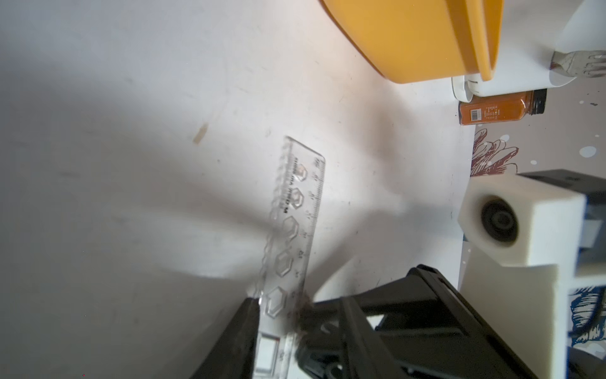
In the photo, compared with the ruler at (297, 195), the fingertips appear lower.
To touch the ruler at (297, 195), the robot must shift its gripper 0.1cm left, 3.4cm up and 3.5cm forward.
